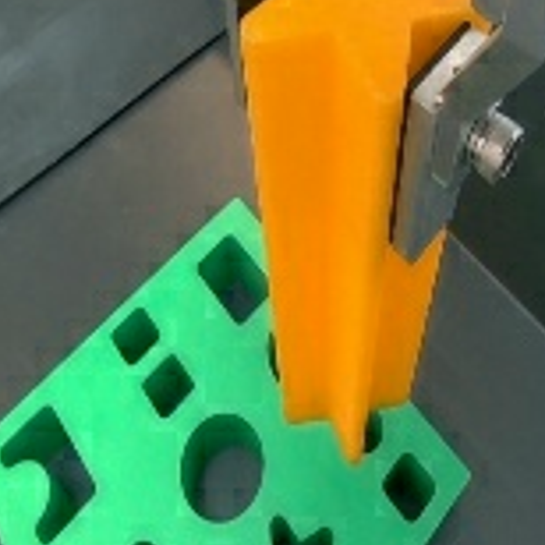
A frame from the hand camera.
Is pixel [355, 256] or is the green block @ [412, 483] the farther one from the camera?
=> the green block @ [412, 483]
If you measured from the camera, how much farther would pixel [387, 207] be than pixel [472, 93]?
=> around 2.7cm
Could you figure out which of pixel [15, 320] and pixel [415, 168] is farther away?
=> pixel [15, 320]
